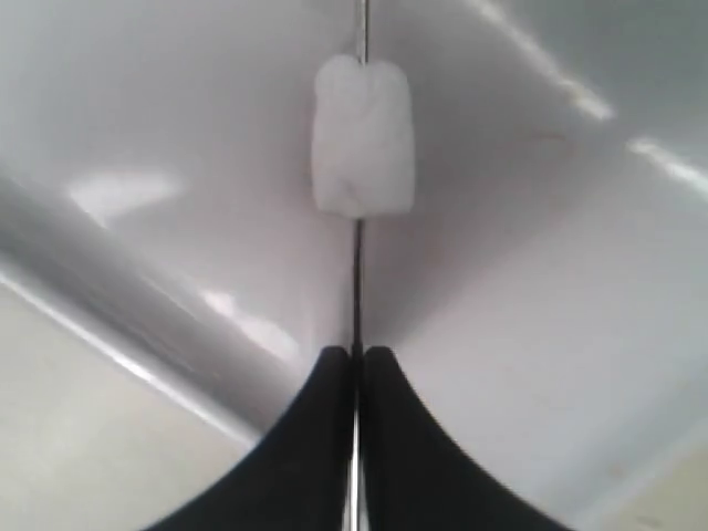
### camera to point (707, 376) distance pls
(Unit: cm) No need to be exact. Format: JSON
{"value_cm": 16}

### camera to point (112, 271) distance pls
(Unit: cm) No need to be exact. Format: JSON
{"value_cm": 12}

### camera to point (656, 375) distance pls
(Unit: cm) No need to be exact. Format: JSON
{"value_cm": 16}

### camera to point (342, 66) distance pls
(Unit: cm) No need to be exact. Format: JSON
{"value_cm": 11}

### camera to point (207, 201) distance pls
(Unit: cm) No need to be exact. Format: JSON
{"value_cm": 12}

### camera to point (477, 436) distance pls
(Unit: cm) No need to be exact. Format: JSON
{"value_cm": 15}

